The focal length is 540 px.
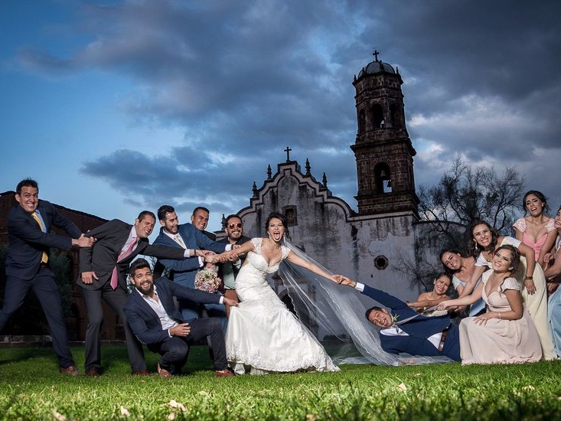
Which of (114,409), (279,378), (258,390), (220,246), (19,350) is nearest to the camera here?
(114,409)

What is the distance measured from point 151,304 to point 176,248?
1.06 metres

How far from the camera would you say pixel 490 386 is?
3.89 meters

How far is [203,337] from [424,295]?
4337 mm

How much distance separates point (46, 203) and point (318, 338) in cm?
486

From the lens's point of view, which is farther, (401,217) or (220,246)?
(401,217)

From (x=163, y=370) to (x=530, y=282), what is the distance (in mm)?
5549

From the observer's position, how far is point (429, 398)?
3.33m

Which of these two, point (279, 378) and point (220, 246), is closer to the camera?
point (279, 378)

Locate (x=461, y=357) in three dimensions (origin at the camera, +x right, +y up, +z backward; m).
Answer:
(2.72, -2.22, -8.08)

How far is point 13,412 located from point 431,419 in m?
2.49

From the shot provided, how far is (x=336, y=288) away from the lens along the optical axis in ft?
31.7

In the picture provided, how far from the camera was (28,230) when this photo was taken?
7730mm

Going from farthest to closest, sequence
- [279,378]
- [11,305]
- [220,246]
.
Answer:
[220,246] → [11,305] → [279,378]

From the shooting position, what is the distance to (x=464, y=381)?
175 inches

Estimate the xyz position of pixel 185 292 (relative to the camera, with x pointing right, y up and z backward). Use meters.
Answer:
(-1.39, -1.21, -8.07)

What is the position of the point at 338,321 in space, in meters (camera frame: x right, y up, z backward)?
(1.04, -1.98, -9.64)

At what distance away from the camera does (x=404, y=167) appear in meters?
38.0

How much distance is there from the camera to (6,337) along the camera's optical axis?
13.5m

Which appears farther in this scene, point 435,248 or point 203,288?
point 435,248

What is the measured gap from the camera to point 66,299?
31407 millimetres

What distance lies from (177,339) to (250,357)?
1029mm

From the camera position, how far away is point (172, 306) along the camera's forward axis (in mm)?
7972
